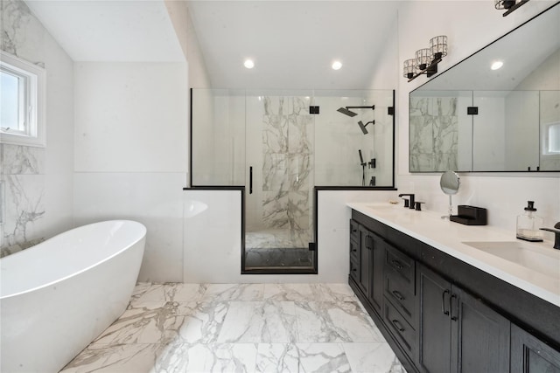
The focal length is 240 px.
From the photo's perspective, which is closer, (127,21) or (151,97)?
(127,21)

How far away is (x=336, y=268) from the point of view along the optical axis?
8.78 ft

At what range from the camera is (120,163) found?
2602 millimetres

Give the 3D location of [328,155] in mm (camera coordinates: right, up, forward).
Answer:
(586, 370, 2934)

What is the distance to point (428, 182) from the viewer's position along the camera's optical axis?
7.00 feet

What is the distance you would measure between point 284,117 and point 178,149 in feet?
4.18

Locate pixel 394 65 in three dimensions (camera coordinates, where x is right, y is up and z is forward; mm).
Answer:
(1297, 1382, 2762)

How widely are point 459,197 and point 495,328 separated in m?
1.14

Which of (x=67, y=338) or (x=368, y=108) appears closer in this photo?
(x=67, y=338)

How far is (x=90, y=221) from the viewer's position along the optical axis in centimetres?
262

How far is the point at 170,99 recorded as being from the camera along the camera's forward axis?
8.59 feet

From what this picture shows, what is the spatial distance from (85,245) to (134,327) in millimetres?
994

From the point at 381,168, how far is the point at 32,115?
3514 mm

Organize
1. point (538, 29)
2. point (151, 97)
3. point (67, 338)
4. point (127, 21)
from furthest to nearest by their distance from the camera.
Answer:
point (151, 97)
point (127, 21)
point (67, 338)
point (538, 29)

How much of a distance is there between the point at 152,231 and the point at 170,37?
198 centimetres

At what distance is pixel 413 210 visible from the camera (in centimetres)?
219

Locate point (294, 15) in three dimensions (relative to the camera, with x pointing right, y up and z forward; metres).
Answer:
(0.17, 1.98, 2.81)

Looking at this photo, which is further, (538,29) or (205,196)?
(205,196)

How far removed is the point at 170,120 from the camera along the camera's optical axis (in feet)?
8.61

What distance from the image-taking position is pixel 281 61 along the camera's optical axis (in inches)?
125

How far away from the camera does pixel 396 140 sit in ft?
8.84

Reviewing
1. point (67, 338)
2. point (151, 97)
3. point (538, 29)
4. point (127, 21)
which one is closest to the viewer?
point (538, 29)

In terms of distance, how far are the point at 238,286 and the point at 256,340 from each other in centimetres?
89
